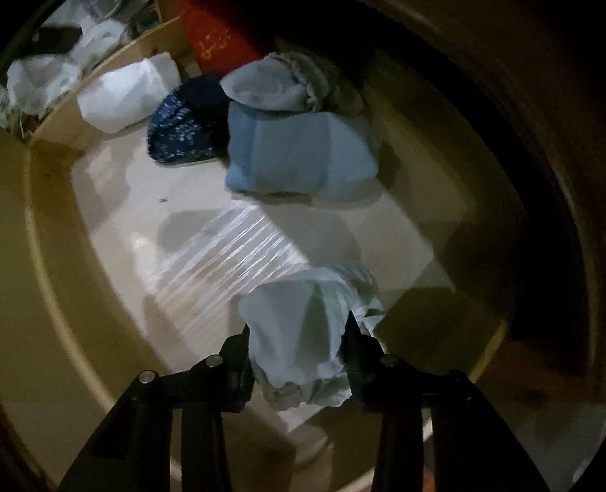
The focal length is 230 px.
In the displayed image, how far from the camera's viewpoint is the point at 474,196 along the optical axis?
0.454 feet

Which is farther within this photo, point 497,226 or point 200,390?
point 497,226

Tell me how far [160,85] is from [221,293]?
0.169 meters

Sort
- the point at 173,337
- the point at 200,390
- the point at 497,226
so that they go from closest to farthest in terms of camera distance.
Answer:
the point at 200,390
the point at 173,337
the point at 497,226

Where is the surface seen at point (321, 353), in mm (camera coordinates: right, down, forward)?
(8, 39, 89)

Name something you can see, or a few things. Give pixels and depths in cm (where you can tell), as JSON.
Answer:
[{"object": "drawer", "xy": [49, 212]}, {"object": "pale blue underwear", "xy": [303, 326], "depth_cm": 8.9}]

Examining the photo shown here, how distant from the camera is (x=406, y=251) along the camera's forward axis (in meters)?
0.133

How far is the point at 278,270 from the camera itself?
0.411 ft

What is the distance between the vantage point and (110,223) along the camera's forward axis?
0.370 ft

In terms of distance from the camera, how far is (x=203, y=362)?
7.6 centimetres

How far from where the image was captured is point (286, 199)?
0.427 feet

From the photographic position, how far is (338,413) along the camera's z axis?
0.383ft

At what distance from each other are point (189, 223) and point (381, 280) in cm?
11.5

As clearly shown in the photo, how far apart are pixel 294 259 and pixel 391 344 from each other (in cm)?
7.7

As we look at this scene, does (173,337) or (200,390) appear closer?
(200,390)

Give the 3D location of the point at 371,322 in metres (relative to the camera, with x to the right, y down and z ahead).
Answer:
(0.039, 0.036, 0.123)

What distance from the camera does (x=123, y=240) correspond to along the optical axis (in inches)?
4.47

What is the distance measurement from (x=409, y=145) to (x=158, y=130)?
0.570 feet
